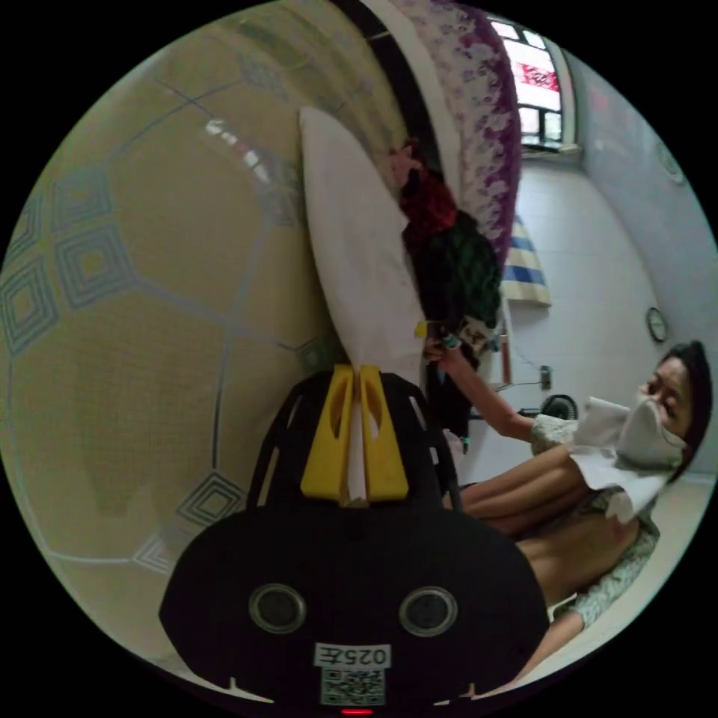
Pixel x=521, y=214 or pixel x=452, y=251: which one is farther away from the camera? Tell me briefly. Pixel x=521, y=214.
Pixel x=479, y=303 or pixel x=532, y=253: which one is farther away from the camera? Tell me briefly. Pixel x=532, y=253.
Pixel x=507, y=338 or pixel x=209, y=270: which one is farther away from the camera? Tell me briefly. Pixel x=507, y=338.
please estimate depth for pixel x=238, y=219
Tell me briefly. Roughly 9.7 cm.
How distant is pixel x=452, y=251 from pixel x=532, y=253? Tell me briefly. Best guess: 174.0 cm.
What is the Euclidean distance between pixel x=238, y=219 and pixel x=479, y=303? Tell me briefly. It comes to 108.4 cm.
